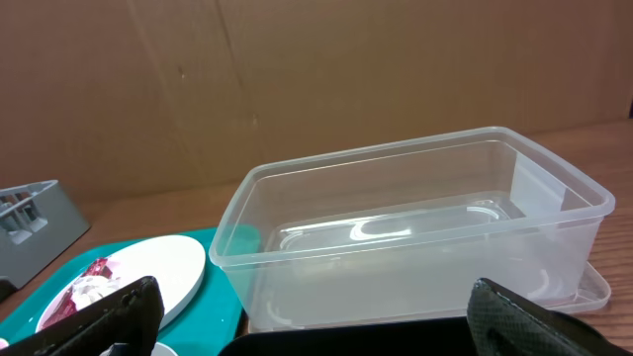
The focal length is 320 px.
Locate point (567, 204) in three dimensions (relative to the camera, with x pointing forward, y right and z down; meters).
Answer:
(0.275, 0.220, 0.024)

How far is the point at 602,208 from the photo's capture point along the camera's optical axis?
22.3cm

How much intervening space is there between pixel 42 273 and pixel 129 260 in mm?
185

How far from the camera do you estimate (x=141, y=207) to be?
64.7cm

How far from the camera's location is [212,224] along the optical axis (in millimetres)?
523

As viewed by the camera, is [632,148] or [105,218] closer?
[632,148]

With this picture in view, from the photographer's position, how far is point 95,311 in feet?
0.227

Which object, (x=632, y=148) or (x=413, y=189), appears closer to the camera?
(x=413, y=189)

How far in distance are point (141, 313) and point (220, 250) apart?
198 mm

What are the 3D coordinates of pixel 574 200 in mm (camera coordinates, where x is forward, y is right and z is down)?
(265, 218, 20)

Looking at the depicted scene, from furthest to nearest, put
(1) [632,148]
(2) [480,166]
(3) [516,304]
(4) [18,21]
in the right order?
(4) [18,21] → (1) [632,148] → (2) [480,166] → (3) [516,304]

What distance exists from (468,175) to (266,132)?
36.2 cm

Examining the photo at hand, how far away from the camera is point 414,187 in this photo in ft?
1.382

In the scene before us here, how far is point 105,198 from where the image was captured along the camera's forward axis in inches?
28.17

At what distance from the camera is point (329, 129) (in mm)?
600

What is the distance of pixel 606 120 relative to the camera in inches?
21.99

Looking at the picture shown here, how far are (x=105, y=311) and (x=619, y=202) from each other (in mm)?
505

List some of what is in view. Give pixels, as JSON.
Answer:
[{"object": "clear tub", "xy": [415, 237]}]
